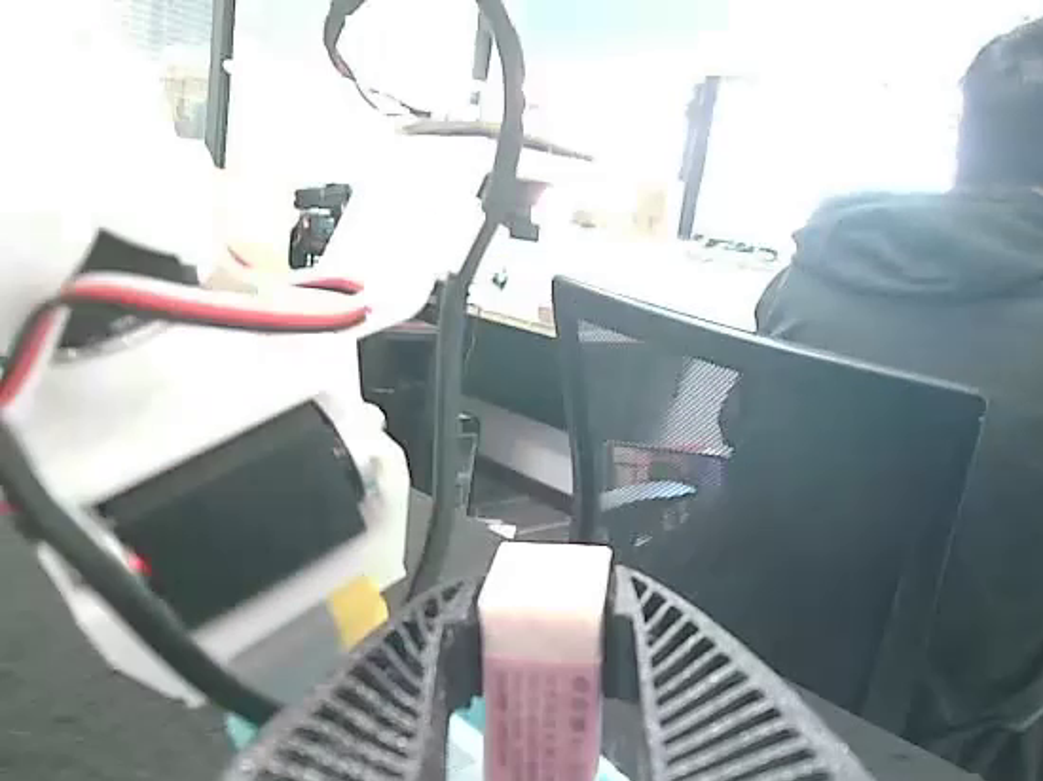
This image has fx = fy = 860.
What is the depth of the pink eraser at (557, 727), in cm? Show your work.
Actual size ≈ 1.6 cm
Edges: (486, 723), (599, 730)
Size in pixels = √((599 − 486)² + (730 − 723)²) = 113 px
Distance from the camera = focal length × actual size ÷ size in pixels = 860 × 1.6 ÷ 113 = 12.2 cm
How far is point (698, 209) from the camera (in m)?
2.45
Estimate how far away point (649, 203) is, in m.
2.49
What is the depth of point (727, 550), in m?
0.70
